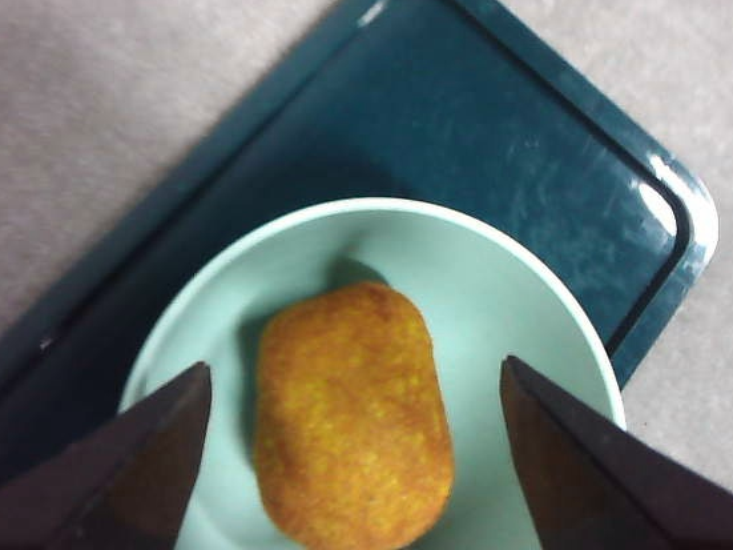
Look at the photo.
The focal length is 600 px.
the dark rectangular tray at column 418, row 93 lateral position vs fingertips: 0.021 m to the right
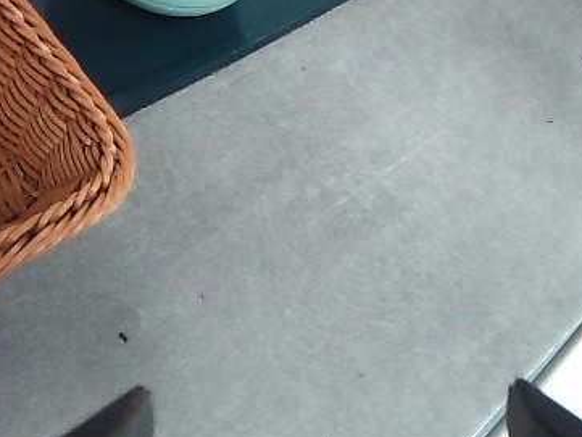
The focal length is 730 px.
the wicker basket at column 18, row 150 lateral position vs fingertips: 0.150 m to the left
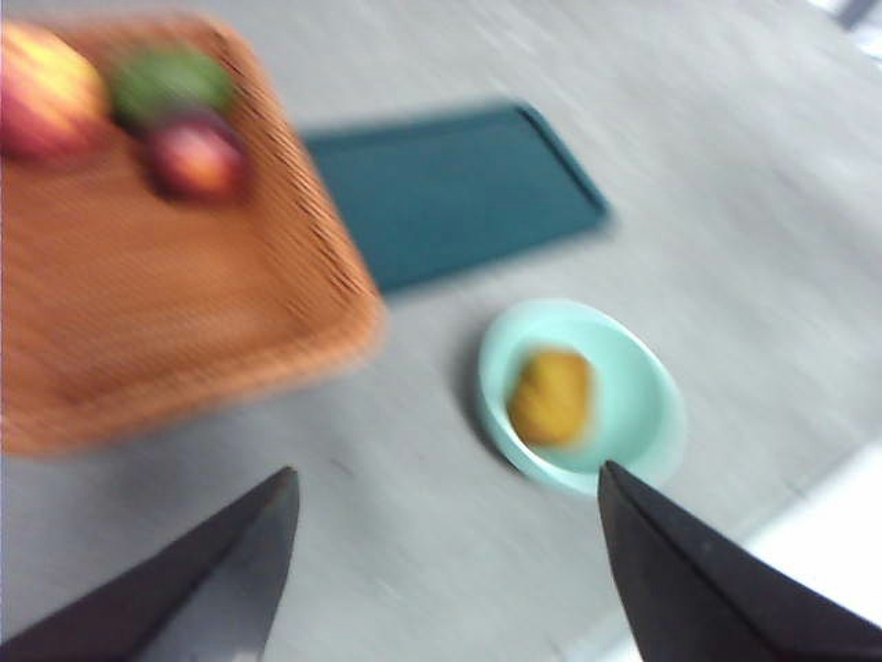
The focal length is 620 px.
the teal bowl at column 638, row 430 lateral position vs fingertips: 0.116 m to the right
